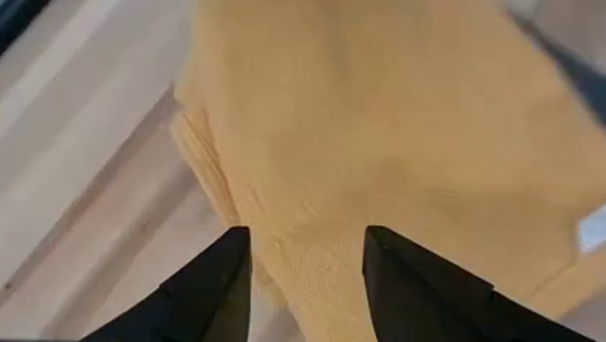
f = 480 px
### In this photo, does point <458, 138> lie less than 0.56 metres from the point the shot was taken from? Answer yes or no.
yes

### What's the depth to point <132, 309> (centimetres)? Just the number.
6.5

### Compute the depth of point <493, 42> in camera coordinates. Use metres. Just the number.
0.319

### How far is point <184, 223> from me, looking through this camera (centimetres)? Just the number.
31.9

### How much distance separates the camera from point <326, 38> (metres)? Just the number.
0.325

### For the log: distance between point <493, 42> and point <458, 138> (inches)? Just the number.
2.7

